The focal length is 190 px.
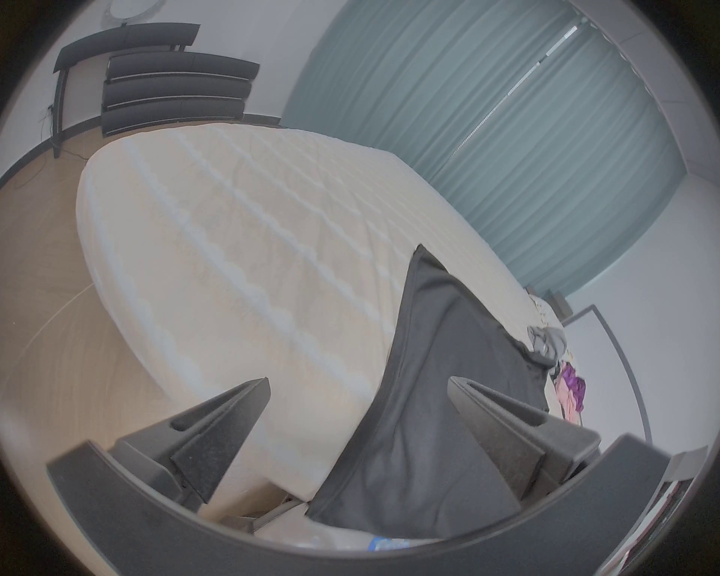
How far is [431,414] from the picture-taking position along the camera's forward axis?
0.174 metres

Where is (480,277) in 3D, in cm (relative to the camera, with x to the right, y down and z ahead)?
(38.0, -3.3, 55.1)

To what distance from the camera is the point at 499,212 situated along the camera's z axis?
1.322 metres

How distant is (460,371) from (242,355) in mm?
255

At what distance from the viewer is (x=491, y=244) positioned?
1.477 meters

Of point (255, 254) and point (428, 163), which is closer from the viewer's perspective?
point (255, 254)

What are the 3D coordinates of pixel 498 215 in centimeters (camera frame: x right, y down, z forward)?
(115.0, -59.8, 133.8)

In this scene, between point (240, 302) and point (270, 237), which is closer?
point (240, 302)

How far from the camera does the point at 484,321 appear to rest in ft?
1.207

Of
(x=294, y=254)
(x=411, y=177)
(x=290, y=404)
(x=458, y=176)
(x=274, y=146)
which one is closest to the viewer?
(x=290, y=404)

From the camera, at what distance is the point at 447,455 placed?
0.149 metres

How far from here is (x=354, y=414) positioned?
0.141 meters

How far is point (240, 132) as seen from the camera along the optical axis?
27.7 centimetres

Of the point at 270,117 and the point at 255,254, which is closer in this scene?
the point at 255,254

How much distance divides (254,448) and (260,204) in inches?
9.40

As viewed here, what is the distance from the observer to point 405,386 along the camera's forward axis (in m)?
0.181

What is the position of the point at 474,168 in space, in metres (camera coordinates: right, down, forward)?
(0.905, -0.933, 1.235)

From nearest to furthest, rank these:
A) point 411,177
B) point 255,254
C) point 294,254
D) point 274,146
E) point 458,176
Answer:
point 255,254
point 294,254
point 274,146
point 411,177
point 458,176

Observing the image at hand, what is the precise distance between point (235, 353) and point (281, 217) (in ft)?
0.528

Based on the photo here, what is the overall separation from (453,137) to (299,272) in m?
1.709

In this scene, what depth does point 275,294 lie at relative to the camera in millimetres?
160

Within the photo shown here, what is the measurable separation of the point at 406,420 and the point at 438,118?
1829 mm

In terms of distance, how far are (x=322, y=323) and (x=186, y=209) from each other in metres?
0.180
